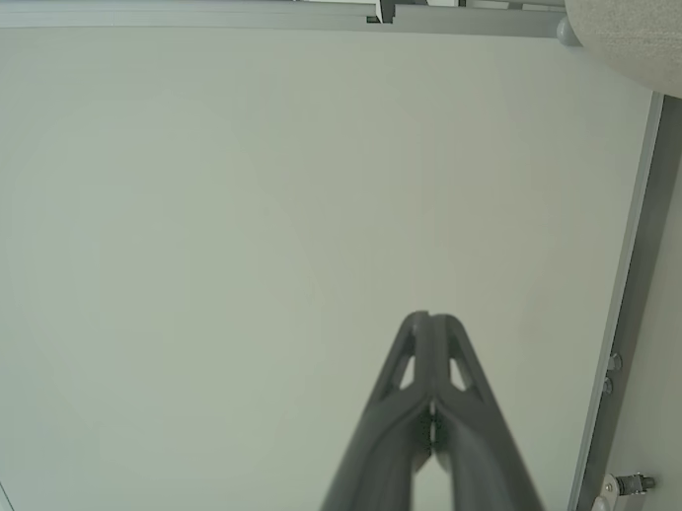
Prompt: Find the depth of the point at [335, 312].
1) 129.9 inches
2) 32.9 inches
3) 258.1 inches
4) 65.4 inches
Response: 2)

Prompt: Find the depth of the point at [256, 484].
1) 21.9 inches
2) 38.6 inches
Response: 2)

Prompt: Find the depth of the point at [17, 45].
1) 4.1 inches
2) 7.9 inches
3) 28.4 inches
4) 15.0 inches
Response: 3)

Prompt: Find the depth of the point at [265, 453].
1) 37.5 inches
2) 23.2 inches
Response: 1)

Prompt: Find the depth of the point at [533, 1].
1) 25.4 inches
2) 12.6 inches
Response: 1)

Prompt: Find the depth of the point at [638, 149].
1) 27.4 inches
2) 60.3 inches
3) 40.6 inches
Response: 1)

